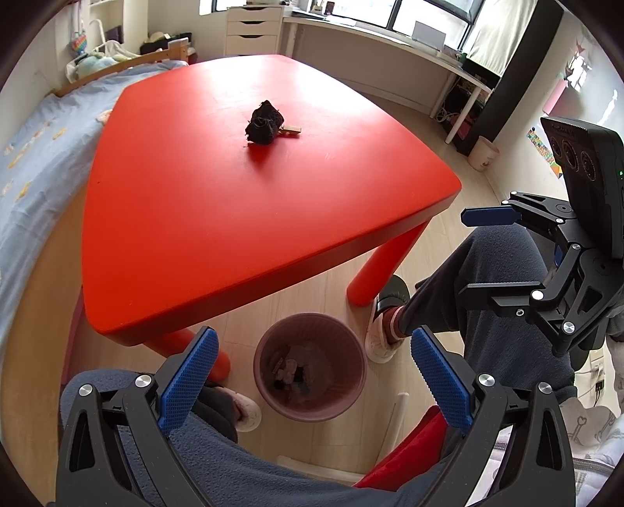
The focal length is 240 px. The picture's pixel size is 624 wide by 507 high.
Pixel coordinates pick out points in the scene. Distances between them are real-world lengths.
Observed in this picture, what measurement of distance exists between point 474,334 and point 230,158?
14.89 inches

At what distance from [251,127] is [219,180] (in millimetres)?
80

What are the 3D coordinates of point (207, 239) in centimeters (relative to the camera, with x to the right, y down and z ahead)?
(-9.3, -2.2, 19.3)

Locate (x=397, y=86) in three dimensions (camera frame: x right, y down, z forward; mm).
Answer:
(699, -1512, 1541)

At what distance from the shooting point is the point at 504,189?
1220mm

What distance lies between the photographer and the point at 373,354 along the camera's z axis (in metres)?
0.61

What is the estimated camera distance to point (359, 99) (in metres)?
0.41

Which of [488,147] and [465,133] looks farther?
[465,133]

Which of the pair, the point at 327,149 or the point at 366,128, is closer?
the point at 327,149

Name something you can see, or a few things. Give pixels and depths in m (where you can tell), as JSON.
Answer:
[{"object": "wooden clothespin", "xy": [290, 130], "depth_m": 0.286}, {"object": "crumpled black wad", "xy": [264, 123], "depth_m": 0.244}, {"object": "light blue cover", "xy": [35, 167]}, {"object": "pink waste bin", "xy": [269, 343], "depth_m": 0.452}, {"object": "red table", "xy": [233, 203], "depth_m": 0.216}]

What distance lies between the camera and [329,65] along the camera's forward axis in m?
1.46

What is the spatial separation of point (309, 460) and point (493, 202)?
1675 mm

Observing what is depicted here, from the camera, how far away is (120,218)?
0.18m

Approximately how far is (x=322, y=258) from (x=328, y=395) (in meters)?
0.41

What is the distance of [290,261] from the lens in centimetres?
19.7

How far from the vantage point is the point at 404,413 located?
54.7 cm

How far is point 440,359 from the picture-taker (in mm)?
81

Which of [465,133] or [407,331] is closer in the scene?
[407,331]
